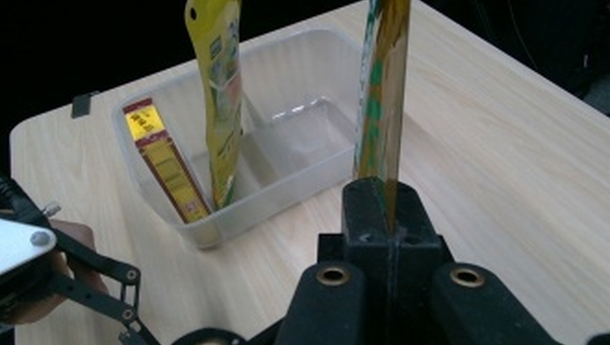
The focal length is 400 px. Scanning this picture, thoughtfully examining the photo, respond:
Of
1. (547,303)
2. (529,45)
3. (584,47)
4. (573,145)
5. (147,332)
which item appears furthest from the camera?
(529,45)

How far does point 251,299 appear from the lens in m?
0.337

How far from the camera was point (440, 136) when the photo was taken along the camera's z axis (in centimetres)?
43.0

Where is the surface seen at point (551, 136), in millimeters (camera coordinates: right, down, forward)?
(263, -39, 410)

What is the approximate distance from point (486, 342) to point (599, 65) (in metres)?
1.660

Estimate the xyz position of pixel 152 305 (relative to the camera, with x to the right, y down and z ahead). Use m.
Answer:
(-0.127, 0.112, 0.346)

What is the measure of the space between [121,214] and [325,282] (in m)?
0.397

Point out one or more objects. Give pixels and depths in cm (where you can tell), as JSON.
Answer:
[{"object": "clear plastic bin", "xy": [301, 180]}, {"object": "yellow spout pouch", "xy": [219, 69], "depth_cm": 28.4}]

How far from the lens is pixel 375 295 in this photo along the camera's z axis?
3.05 inches

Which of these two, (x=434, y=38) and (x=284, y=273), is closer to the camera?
(x=284, y=273)

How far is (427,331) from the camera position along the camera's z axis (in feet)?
0.246

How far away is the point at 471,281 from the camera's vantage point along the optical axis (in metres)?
0.068

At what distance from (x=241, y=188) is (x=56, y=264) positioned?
204 millimetres

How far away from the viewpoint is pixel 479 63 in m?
0.507

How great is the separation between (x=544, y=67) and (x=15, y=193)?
4.948ft

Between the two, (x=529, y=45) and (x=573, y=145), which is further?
(x=529, y=45)

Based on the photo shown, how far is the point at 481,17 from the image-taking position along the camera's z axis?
136.6cm

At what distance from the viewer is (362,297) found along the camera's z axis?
65 millimetres
